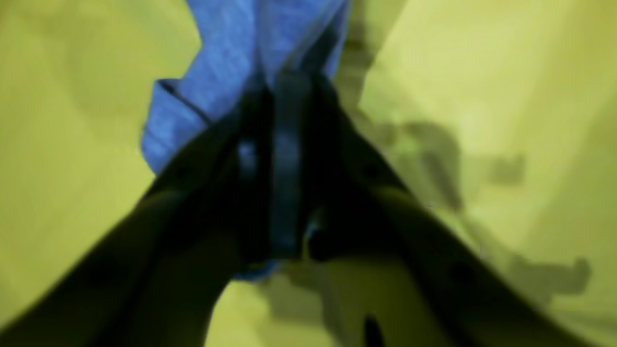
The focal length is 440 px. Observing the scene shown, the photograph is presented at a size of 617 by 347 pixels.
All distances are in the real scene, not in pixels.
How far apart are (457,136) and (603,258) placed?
0.267 ft

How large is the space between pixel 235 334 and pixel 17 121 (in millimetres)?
186

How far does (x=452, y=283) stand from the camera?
0.07 meters

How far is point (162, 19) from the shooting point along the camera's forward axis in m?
0.22

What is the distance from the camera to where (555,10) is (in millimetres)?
184

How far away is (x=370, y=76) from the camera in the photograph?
8.28 inches

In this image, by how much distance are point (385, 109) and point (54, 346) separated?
0.18m

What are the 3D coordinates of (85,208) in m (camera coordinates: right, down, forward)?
(-0.137, 0.022, 0.265)

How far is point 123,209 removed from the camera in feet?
0.84

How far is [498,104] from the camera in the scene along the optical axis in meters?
0.20

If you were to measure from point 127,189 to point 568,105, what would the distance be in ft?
0.74

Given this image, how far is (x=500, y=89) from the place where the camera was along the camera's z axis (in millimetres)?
197

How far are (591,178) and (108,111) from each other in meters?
0.24

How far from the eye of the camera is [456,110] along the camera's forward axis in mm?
204

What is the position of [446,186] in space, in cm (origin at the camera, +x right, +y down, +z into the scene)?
(6.4, 0.6, 21.5)

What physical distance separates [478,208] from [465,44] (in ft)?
0.25

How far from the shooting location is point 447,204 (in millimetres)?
216

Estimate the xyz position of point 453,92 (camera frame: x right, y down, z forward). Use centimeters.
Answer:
(6.5, -3.7, 20.2)
